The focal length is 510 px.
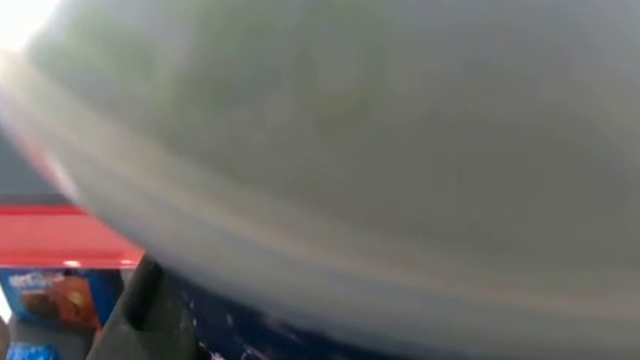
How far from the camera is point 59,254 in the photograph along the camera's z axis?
29.3 cm

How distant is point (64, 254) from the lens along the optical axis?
293 millimetres

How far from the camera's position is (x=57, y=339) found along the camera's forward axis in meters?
0.63

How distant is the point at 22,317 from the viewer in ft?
2.11

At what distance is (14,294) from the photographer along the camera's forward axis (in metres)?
0.63

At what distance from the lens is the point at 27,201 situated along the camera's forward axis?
287 mm

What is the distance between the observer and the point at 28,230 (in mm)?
286

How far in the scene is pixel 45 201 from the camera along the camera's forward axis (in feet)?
0.95
